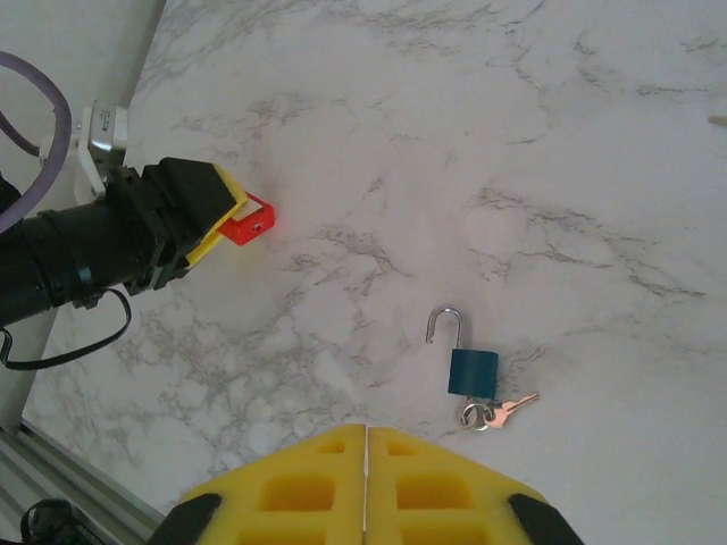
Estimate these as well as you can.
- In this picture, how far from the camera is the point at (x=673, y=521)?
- approx. 0.180 m
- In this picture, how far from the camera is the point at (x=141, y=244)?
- approx. 0.281 m
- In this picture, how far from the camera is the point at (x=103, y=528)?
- approx. 0.390 m
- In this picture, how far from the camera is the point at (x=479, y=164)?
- approx. 0.279 m
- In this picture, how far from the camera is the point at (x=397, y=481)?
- approx. 0.069 m
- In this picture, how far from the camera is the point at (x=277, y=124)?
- approx. 0.412 m
